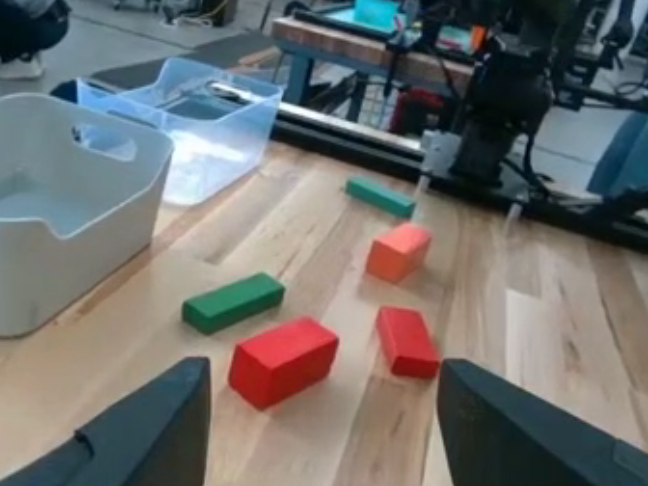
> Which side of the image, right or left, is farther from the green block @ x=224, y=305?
right
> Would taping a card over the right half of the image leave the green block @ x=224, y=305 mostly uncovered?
yes
